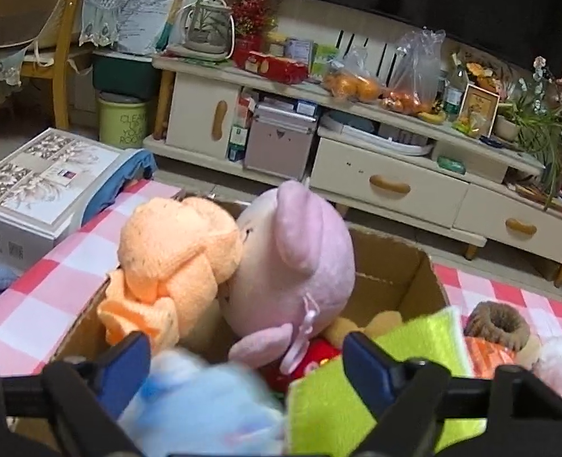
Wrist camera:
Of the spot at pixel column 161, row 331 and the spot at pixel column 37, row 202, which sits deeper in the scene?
the spot at pixel column 37, row 202
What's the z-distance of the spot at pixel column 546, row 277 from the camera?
1.5 metres
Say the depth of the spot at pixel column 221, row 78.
1.3 metres
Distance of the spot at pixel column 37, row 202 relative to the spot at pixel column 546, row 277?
1.7 metres
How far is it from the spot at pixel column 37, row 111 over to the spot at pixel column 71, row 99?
0.2 metres
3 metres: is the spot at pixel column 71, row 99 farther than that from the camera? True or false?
false
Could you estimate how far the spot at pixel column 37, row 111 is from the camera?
1.7 metres
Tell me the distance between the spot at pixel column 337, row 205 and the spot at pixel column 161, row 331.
1.3 metres
